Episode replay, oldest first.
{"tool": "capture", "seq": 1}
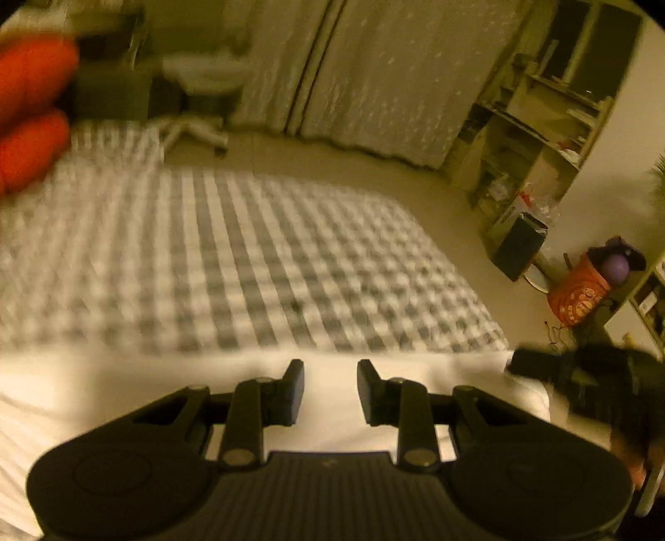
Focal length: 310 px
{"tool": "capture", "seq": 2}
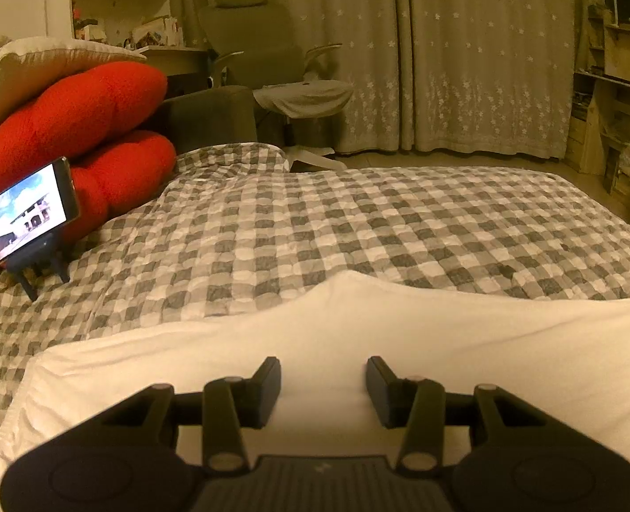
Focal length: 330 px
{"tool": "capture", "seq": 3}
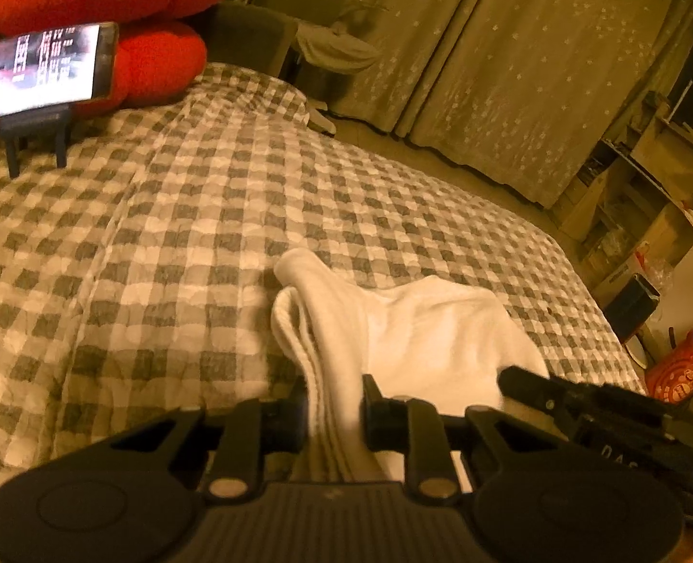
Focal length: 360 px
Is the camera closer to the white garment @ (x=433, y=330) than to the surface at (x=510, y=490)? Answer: no
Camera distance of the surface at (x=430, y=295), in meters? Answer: Estimated at 0.222 metres.
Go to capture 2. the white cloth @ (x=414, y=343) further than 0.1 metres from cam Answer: yes
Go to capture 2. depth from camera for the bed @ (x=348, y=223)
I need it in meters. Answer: Close to 0.300 metres.
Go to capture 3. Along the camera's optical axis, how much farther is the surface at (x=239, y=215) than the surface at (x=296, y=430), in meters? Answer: It's 0.161 metres deeper.
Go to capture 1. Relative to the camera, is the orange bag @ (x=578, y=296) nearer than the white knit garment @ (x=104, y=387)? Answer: no
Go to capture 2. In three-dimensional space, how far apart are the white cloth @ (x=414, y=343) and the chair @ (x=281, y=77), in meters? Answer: ~1.643 metres
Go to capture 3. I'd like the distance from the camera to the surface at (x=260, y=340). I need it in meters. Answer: About 0.187 metres.
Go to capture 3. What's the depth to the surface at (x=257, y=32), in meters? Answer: 0.500 metres, roughly.
